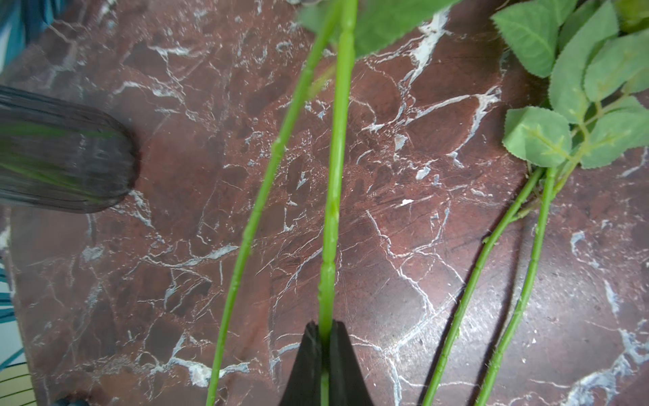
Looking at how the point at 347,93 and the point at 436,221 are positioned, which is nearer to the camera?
the point at 347,93

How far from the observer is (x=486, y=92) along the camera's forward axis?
0.605 feet

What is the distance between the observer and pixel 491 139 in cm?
18.2

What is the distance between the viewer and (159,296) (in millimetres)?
240

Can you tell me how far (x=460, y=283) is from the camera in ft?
0.593

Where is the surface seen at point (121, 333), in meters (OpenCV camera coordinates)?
(-0.220, 0.133, 0.247)

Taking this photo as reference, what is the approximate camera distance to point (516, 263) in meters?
0.174

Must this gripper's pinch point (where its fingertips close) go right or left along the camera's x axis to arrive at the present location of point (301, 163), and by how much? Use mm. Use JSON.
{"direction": "left", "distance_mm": 22}

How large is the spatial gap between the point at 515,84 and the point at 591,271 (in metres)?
0.141

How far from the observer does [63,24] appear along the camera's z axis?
296mm

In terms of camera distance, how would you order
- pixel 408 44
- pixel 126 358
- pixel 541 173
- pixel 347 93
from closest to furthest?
1. pixel 347 93
2. pixel 541 173
3. pixel 408 44
4. pixel 126 358

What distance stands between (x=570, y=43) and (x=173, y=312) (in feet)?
1.243

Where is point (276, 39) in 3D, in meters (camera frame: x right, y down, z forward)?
(-0.048, -0.153, 0.229)

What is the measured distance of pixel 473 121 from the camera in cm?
18.5

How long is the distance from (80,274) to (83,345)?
0.074m

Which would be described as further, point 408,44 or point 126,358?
point 126,358

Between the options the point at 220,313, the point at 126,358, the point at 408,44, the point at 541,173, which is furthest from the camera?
the point at 126,358

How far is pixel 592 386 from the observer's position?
0.160 metres

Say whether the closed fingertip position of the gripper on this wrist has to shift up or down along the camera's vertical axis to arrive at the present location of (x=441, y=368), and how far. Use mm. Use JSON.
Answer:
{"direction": "down", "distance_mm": 71}

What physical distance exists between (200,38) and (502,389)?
0.410 metres

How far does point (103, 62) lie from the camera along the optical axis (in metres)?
0.277

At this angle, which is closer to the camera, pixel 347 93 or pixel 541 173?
pixel 347 93

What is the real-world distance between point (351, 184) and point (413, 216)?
0.193ft

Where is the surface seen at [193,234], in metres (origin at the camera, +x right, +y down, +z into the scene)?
(-0.135, 0.032, 0.235)

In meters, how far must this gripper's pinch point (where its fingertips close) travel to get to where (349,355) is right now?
0.023

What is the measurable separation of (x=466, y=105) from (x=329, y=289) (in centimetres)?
18.8

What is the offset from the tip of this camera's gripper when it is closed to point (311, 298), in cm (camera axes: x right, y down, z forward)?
(-1.2, 3.1, 11.0)
